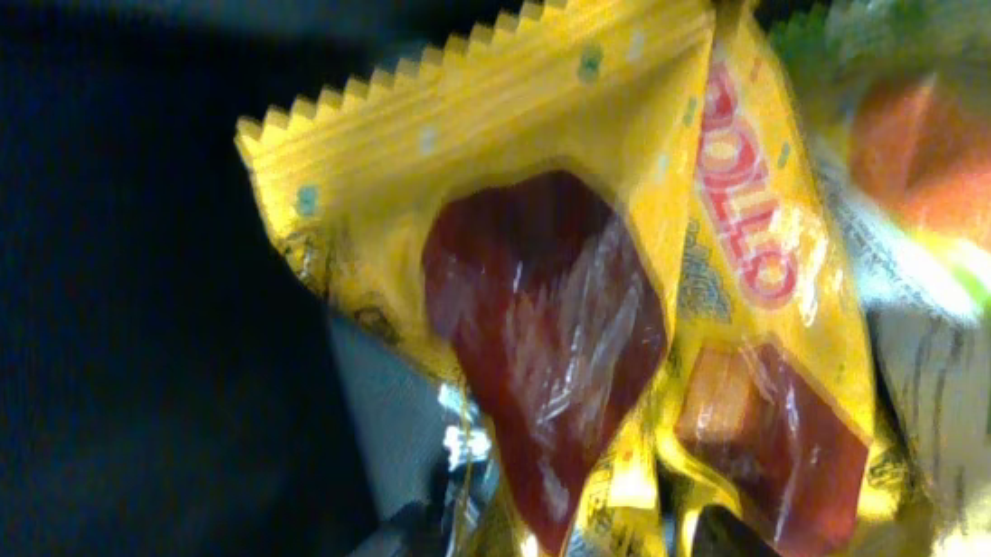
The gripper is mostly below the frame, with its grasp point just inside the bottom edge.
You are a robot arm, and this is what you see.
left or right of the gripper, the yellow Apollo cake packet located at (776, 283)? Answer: Right.
